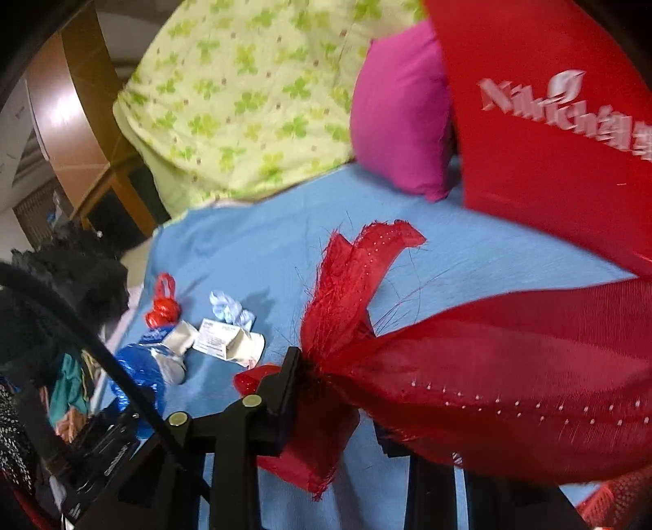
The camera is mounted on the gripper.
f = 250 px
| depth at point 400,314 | 23 cm. |
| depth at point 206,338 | 28 cm. |
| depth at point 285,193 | 64 cm. |
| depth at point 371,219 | 37 cm. |
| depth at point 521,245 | 23 cm. |
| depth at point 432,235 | 29 cm. |
